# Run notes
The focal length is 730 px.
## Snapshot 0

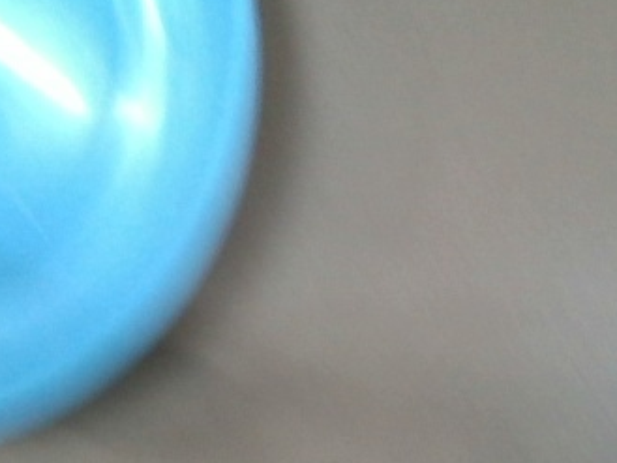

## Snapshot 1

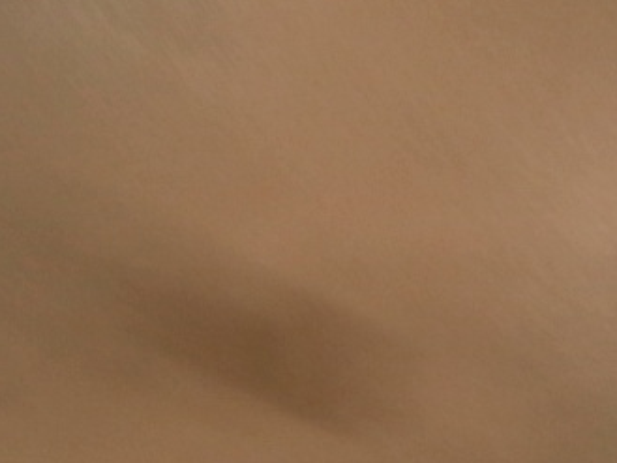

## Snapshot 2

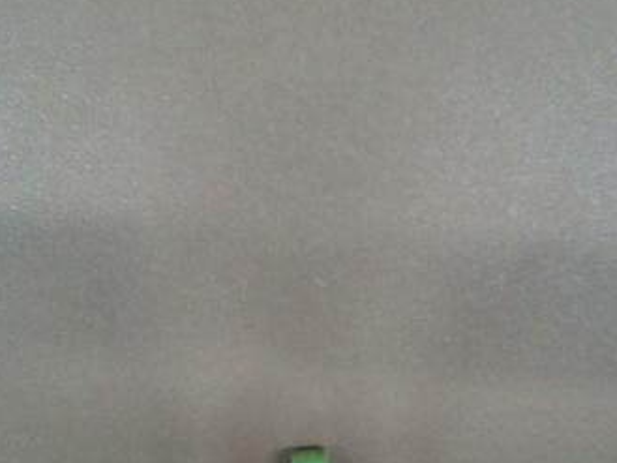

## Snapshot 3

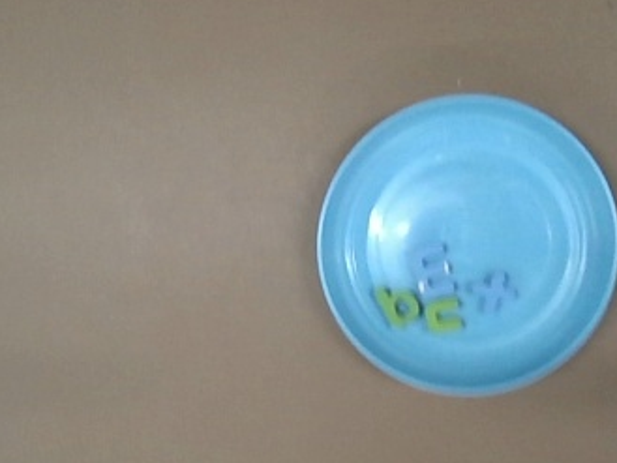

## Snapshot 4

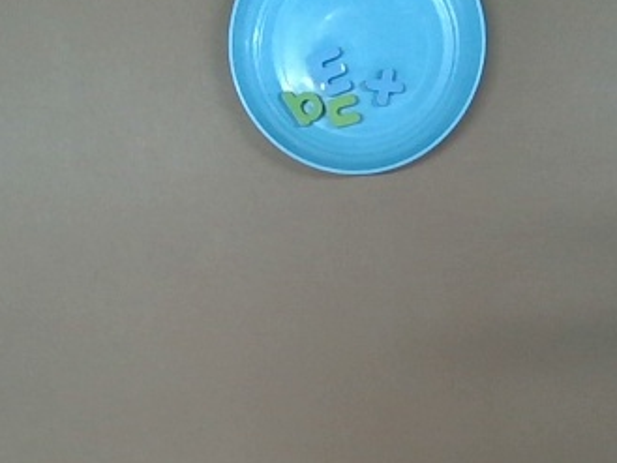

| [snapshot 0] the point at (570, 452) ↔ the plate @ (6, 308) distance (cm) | 16.2 |
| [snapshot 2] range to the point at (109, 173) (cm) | 16.2 |
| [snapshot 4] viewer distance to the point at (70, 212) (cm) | 62.9 |
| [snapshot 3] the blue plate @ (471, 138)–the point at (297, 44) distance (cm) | 14.2 |
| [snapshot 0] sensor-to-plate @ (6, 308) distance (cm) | 20.1 |
